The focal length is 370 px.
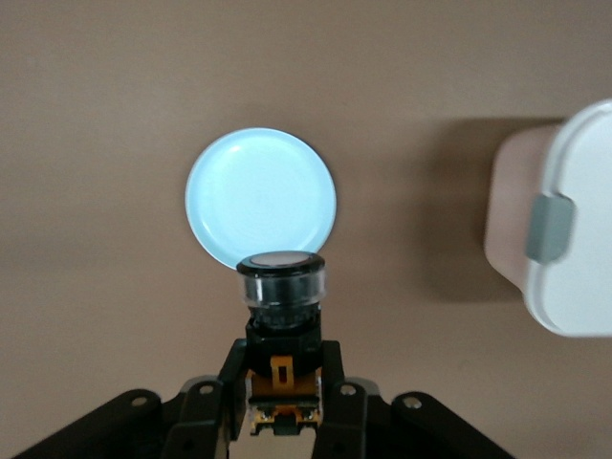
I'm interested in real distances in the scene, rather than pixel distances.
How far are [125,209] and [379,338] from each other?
1.285ft

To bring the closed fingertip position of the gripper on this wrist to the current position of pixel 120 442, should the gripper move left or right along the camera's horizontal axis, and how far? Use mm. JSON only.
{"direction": "left", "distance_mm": 41}

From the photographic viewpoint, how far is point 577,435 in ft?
2.022

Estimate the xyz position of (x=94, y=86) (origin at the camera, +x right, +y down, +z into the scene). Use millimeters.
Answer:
(-254, -174, 434)

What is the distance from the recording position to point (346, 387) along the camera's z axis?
0.118 metres

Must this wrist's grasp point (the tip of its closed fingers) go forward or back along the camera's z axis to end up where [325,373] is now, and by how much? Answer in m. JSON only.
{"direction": "back", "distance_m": 0.032}

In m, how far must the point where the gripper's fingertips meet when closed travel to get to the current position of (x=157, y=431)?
0.067

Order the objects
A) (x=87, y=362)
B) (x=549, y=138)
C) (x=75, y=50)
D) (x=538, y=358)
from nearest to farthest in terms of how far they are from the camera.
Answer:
(x=549, y=138) < (x=75, y=50) < (x=87, y=362) < (x=538, y=358)

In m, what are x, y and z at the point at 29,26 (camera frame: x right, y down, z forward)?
(-0.314, -0.233, 0.414)

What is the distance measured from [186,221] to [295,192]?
5.73 inches

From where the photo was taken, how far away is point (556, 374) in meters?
0.583

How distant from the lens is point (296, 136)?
0.464 meters

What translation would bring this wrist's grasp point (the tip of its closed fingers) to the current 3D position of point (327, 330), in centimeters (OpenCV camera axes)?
(3.7, 7.7, 37.1)

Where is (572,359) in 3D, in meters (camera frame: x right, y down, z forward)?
(0.414, 0.197, 0.577)

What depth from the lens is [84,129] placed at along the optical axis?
44.5cm

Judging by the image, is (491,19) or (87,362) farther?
(87,362)

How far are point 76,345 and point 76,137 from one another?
0.936 feet

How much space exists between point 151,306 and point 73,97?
27.9cm

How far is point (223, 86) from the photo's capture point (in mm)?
444

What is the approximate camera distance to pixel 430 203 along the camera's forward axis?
19.60 inches

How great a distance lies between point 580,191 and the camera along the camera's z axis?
1.135 ft

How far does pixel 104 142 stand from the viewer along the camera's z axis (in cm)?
45.0

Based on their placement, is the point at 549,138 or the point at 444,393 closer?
the point at 549,138

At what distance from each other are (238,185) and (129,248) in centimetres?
16.7

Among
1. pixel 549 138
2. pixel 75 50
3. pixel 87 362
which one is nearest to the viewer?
pixel 549 138

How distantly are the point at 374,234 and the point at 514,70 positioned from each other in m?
0.271
